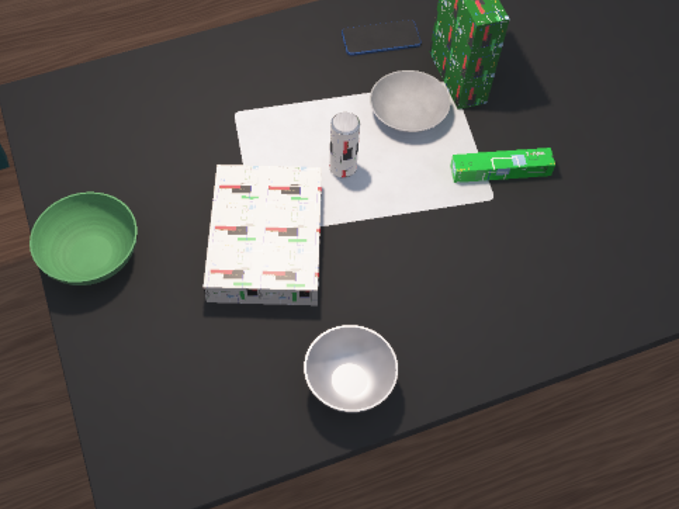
What depth would a depth sensor at the camera report for the phone at <381, 37>? Roughly is fine. Tell me briefly.

Maybe 6 ft.

What depth would a depth sensor at the camera report for the point at <210, 100>? Roughly is fine. Tell me briefly.

Maybe 5 ft.

What depth would a depth sensor at the camera report for the box at <502, 165>? Roughly is fine. Tell me briefly.

Maybe 5 ft.

What depth would a depth sensor at the camera report for the point at <314, 189>? Roughly is fine. Tell me briefly.

Maybe 5 ft.

